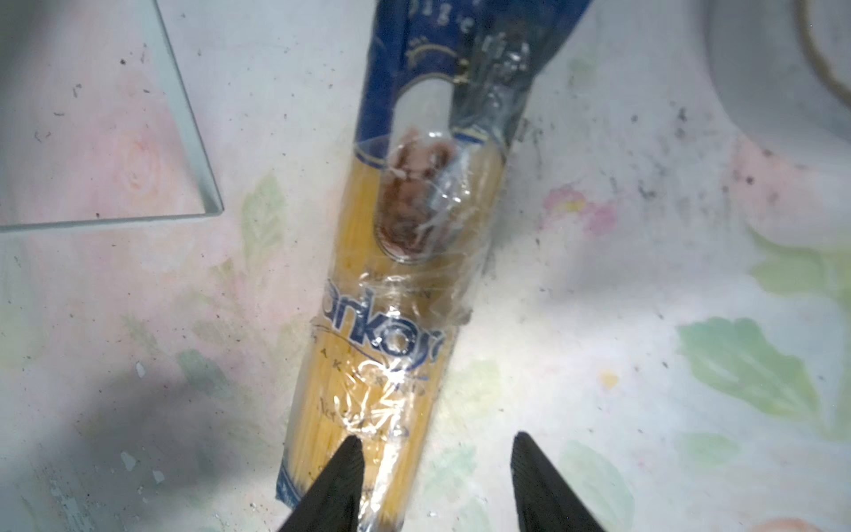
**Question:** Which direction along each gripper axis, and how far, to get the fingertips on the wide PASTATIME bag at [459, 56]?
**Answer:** 0.008 m to the right, 0.102 m up and 0.041 m forward.

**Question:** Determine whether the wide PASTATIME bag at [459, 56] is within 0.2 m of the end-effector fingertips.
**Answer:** Yes.

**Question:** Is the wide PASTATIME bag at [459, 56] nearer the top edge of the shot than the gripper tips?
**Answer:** Yes.

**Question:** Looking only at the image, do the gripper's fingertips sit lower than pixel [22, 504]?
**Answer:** No.

